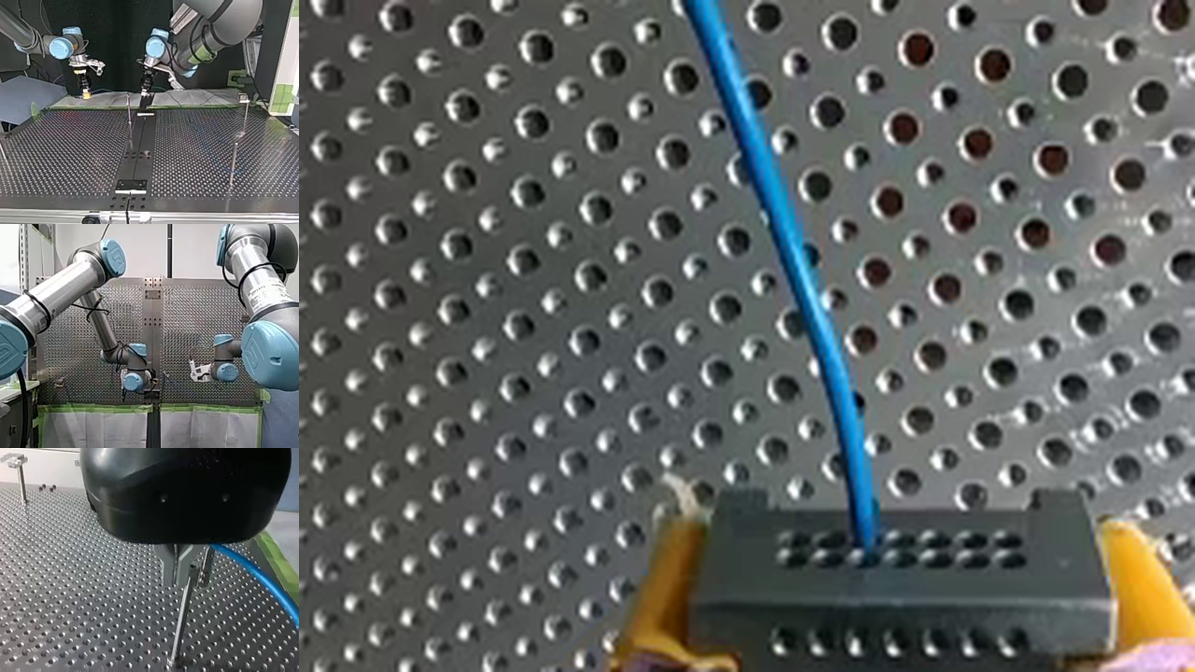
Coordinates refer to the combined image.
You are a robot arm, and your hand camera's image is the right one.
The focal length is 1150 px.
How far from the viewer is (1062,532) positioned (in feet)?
0.376

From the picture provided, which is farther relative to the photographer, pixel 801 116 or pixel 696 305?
pixel 696 305

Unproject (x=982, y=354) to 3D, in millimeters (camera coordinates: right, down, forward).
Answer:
(65, 5, 317)

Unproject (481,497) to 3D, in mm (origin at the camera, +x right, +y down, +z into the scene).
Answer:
(-83, 51, 376)

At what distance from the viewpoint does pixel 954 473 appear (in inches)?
12.99

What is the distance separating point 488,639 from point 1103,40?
0.270 metres

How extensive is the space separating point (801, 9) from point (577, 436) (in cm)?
14.3

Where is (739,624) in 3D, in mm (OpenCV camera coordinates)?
(-1, 27, 110)

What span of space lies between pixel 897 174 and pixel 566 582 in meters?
0.173

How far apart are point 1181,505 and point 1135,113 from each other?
0.363ft

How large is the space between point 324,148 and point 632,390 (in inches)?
4.38

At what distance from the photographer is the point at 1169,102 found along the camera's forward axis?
284 mm

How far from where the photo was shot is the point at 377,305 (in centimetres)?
36.3

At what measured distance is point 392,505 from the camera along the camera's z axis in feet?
1.265

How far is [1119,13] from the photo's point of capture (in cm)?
28.1

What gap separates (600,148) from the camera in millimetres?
331

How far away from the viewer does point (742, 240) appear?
1.085ft

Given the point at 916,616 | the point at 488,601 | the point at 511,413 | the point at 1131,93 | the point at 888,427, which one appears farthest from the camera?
the point at 488,601

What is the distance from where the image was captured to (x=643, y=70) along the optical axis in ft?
1.045

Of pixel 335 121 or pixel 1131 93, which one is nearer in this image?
pixel 1131 93

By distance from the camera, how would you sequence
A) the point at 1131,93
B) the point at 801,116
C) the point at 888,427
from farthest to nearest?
the point at 888,427 → the point at 801,116 → the point at 1131,93

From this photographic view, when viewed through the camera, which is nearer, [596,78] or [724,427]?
[596,78]

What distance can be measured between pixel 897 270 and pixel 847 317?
20mm
